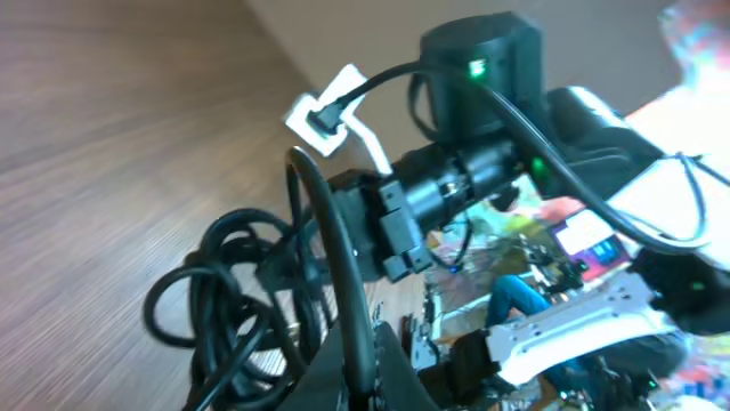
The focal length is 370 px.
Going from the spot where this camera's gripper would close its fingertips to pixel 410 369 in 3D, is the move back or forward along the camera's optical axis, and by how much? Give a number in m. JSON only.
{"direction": "back", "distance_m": 0.028}

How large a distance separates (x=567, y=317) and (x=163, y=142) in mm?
525

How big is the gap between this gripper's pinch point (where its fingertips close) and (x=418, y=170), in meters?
0.170

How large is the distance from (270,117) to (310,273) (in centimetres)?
49.6

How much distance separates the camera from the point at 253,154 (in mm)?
568

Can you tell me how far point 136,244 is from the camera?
1.142ft

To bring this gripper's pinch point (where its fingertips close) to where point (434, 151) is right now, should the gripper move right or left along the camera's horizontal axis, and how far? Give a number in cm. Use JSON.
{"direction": "right", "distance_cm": 4.9}

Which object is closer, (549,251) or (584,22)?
(584,22)

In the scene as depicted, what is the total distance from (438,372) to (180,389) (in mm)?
348

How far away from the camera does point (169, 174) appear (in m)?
0.421

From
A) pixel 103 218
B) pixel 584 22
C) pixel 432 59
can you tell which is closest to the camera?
pixel 432 59

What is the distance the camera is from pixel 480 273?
2659 millimetres

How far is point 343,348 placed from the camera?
71mm

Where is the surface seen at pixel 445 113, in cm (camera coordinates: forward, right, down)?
(24.2, 5.2, -6.1)

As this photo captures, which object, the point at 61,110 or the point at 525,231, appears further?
the point at 525,231

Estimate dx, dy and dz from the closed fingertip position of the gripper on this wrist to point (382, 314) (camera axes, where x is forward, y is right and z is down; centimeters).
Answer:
(53.2, 3.0, 14.9)

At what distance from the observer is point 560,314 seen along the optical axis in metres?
0.446

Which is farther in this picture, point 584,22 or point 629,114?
point 629,114

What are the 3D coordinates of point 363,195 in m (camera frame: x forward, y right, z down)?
(0.233, -0.002, -0.007)

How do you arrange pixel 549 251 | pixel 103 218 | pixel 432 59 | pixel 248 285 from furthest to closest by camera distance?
pixel 549 251 > pixel 248 285 > pixel 103 218 > pixel 432 59

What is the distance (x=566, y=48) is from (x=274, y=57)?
2.023ft

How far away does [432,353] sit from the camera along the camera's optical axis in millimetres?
637

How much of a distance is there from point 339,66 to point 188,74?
407mm

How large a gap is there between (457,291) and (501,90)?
2.659 meters

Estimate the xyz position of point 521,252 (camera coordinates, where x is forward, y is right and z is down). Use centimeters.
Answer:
(251.7, 106.5, 31.4)

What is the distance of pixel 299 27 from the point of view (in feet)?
2.763

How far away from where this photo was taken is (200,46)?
0.598m
